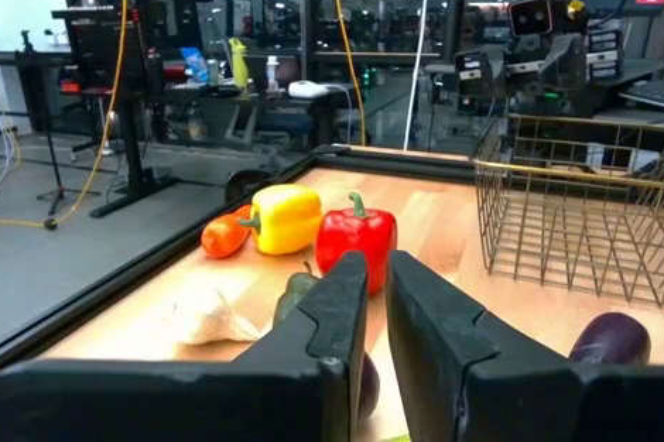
What is the lateral distance, with direction, from the gripper tips to the dark eggplant at (x=615, y=341)?
6.7 in right
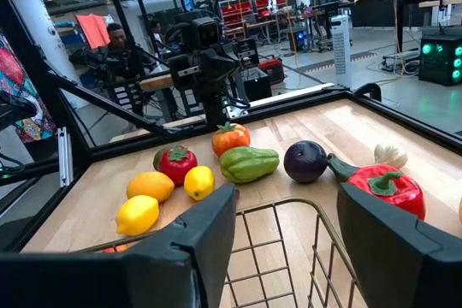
What is the lateral distance, with direction, from the gripper tips to the garlic?
7.4 in right
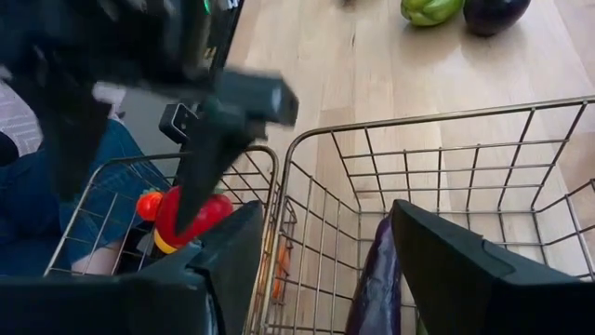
What is the lateral distance, with direction, from the gripper tips to the tomato at (x=150, y=200)?
7.0 in left
